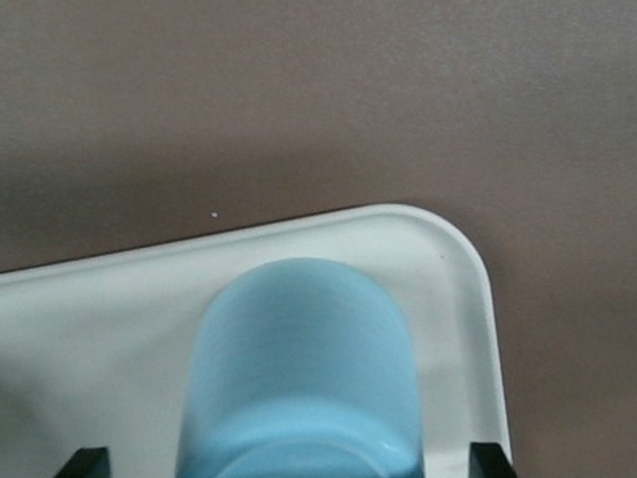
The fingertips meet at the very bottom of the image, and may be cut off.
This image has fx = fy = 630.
[request] How far apart are the fingertips and the light blue cup seen at <300, 433>?
[reply] 4.1 centimetres
